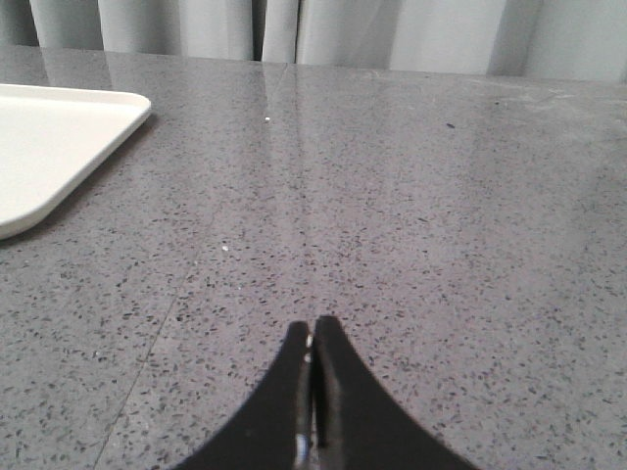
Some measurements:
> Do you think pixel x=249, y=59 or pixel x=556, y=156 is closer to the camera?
Pixel x=556, y=156
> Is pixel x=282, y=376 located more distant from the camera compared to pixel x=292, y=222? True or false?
False
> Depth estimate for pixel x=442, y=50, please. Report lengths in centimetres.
60.0 centimetres
